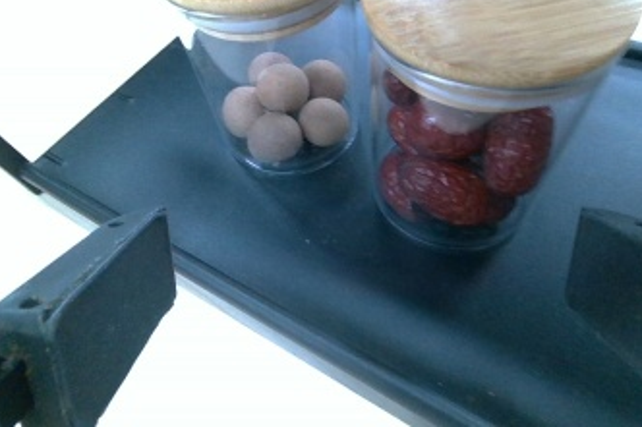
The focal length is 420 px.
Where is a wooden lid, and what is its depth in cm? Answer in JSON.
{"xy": [496, 26], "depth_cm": 9.5}
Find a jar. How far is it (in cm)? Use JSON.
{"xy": [267, 39], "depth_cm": 12.6}
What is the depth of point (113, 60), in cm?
26.0
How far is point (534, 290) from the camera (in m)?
0.149
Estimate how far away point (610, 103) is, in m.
0.193
